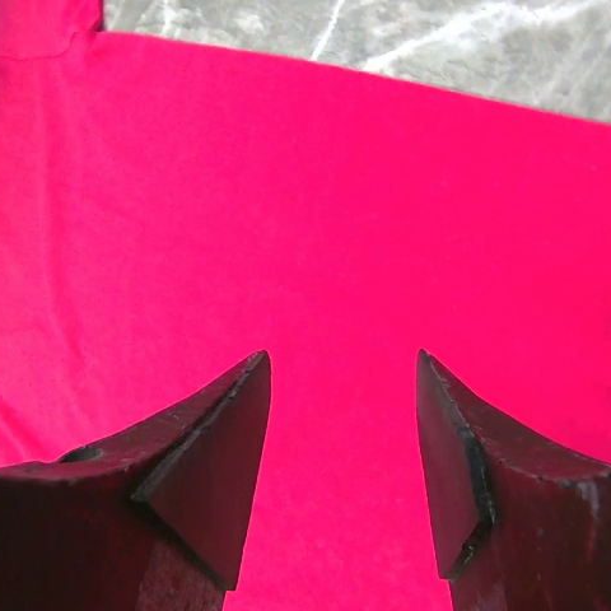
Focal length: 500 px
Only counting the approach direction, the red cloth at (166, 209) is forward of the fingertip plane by 6.6 inches.
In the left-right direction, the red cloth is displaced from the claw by 4.7 inches left.
